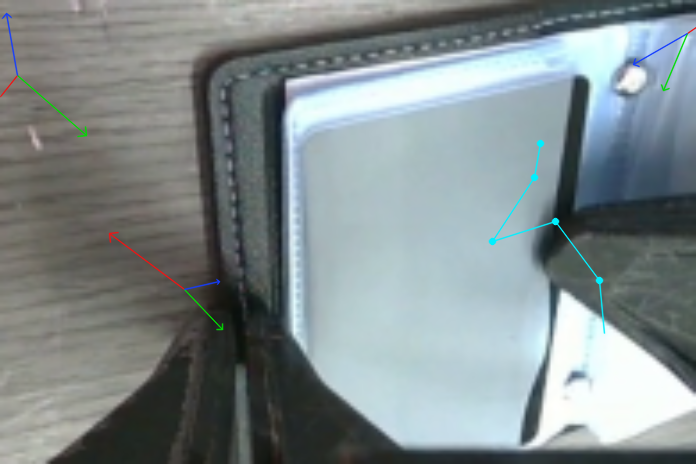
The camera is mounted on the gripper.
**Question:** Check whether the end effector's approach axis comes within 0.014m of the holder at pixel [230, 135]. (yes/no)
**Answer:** No

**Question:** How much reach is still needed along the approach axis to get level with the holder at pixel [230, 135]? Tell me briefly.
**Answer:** 0.015m along the approach axis.

